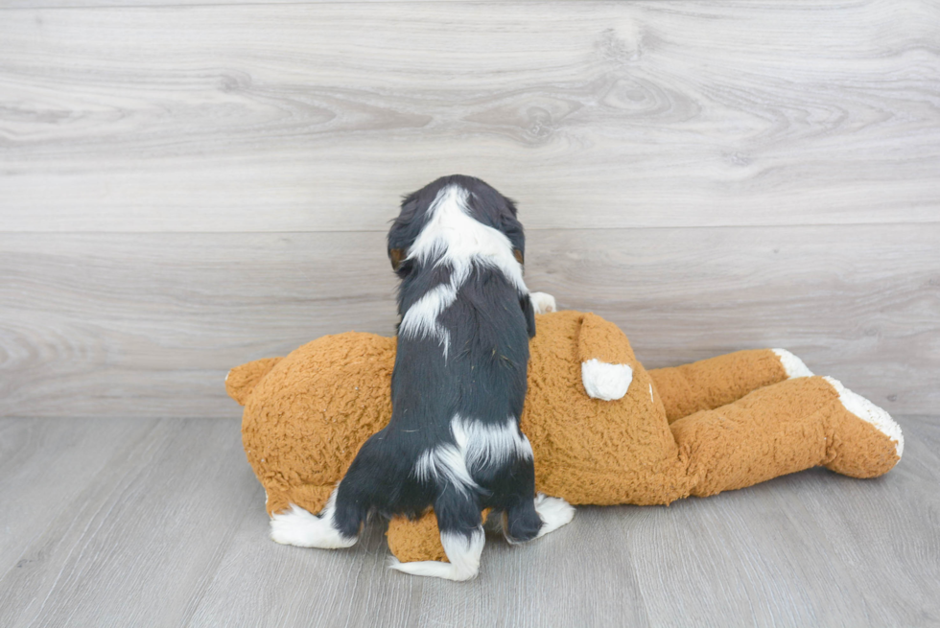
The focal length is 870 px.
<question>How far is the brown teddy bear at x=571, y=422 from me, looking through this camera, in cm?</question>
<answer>It's 74.8 centimetres away.</answer>
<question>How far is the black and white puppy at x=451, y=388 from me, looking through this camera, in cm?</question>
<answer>It's 68.3 centimetres away.</answer>
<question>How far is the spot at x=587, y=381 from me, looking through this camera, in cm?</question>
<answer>It's 73.6 centimetres away.</answer>
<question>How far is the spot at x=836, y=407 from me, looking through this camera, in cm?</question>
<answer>It's 79.3 centimetres away.</answer>
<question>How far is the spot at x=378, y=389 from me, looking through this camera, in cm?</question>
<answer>It's 74.5 centimetres away.</answer>
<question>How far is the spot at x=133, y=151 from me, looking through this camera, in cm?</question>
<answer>It's 89.3 centimetres away.</answer>
